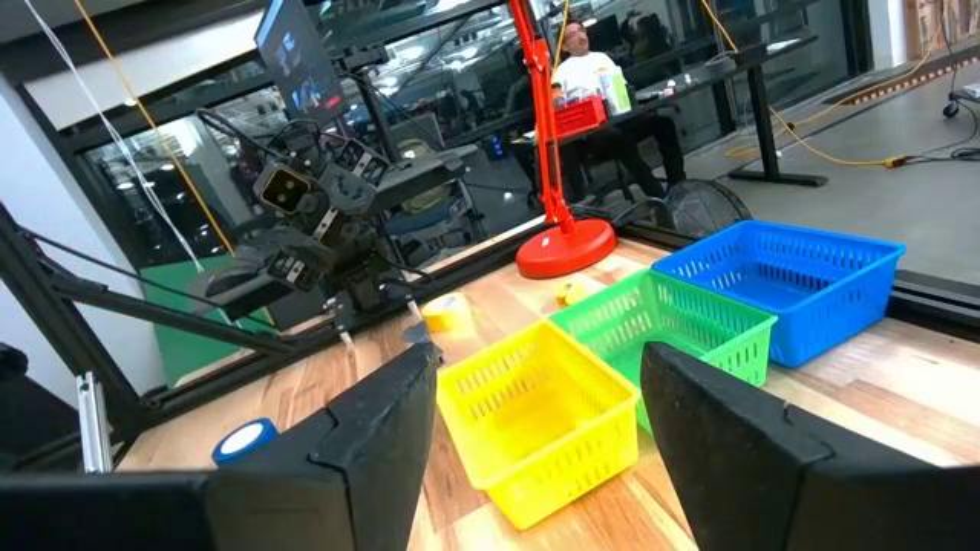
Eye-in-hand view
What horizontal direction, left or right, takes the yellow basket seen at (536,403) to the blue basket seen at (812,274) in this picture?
Right
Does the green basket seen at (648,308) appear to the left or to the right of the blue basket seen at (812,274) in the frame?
Left
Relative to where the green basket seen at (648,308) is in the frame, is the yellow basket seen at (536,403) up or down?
Down
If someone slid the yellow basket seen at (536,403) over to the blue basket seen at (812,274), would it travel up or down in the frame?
Up
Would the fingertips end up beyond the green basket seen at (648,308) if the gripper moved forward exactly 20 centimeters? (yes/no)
No
